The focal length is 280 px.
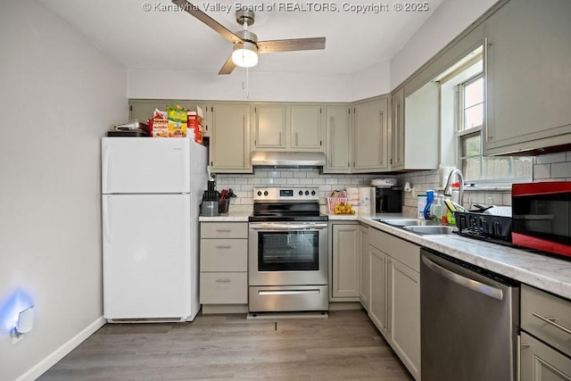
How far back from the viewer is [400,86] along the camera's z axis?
2732 mm

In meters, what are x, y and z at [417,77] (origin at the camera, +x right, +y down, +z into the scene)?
(1.12, -0.96, 2.40)

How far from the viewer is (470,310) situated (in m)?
1.18

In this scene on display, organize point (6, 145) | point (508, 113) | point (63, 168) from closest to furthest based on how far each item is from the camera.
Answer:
point (508, 113)
point (6, 145)
point (63, 168)

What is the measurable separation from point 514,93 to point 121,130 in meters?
2.85

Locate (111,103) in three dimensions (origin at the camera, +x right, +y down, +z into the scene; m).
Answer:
(-1.69, -0.85, 2.76)

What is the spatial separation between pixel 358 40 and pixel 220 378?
9.26ft

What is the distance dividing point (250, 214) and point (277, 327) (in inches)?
43.8

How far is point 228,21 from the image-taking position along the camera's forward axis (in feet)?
7.22

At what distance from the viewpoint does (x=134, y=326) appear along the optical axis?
2535 millimetres

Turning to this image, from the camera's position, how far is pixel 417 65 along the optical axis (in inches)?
94.2

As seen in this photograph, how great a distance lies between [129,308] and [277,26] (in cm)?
270

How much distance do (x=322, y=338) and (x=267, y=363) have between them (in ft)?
1.76

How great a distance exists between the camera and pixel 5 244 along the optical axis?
1.66 m

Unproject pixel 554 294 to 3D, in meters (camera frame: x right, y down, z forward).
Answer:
(0.79, 0.31, 0.83)

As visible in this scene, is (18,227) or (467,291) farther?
(18,227)

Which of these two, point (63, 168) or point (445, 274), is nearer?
point (445, 274)

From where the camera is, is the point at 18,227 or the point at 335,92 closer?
the point at 18,227

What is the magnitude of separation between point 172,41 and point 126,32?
360mm

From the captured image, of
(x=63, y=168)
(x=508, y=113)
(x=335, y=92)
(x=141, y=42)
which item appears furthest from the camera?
(x=335, y=92)

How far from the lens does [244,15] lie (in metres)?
2.04

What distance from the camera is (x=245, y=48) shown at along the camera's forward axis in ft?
6.47

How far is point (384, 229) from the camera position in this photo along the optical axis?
6.98 ft
